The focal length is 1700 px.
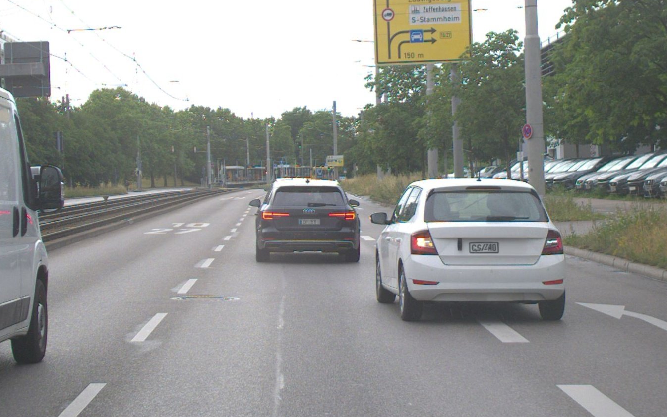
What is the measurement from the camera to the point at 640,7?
98.8 ft

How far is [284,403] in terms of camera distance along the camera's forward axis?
36.1 feet

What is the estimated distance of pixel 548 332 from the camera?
1620cm

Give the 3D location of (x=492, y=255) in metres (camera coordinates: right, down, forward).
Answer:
(1.49, 0.44, 16.01)

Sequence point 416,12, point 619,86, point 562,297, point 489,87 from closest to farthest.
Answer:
point 562,297
point 619,86
point 489,87
point 416,12

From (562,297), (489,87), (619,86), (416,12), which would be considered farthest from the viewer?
(416,12)

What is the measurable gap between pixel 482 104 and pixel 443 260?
38.1 m

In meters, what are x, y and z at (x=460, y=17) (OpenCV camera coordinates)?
(4.24, -6.30, 56.59)

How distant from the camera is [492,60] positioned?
171ft

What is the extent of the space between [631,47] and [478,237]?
14636 mm

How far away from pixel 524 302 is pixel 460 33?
4095 centimetres

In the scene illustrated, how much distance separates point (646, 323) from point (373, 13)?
132 ft

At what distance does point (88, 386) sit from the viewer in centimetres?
1196

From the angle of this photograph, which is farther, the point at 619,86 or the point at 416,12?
the point at 416,12

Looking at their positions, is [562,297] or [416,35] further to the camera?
[416,35]

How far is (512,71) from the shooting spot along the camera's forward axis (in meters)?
51.5

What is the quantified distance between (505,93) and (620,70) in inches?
821

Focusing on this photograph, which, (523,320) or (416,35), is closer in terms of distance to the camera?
(523,320)

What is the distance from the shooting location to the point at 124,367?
43.1ft

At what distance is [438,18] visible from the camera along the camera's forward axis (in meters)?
56.6

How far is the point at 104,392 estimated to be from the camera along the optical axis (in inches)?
459

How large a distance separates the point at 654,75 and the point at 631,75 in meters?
0.39

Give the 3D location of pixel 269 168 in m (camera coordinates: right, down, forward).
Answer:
(-1.05, -0.65, 27.74)
